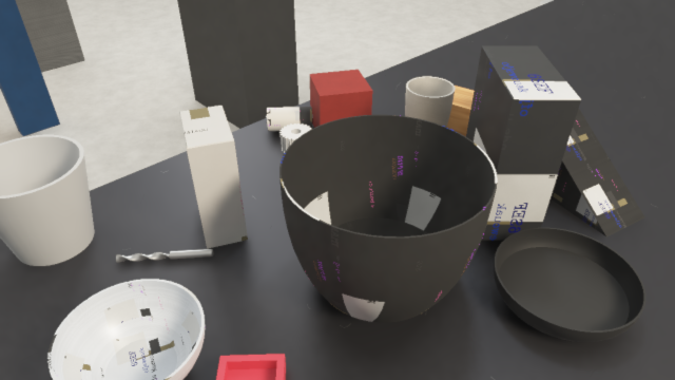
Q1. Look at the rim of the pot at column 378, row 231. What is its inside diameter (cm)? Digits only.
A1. 14.2

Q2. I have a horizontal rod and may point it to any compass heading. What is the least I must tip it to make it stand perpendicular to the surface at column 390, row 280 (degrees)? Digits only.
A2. 6

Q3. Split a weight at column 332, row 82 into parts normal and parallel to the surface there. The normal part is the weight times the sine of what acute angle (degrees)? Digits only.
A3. 90

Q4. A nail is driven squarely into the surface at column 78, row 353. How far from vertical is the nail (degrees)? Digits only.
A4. 55

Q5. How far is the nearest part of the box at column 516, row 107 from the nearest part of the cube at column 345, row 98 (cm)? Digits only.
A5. 11.0

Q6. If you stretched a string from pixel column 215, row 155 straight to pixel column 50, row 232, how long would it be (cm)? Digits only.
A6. 14.0

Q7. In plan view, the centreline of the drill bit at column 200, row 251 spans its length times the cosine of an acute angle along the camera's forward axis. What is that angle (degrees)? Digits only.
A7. 85

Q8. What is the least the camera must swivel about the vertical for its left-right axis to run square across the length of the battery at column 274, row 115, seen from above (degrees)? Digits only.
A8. 86

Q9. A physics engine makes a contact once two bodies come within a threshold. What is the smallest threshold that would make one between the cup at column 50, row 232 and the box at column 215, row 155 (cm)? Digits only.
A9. 7.6

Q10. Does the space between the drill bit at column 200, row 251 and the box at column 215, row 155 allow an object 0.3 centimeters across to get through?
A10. yes

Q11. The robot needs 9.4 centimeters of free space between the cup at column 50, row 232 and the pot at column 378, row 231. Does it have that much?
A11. yes

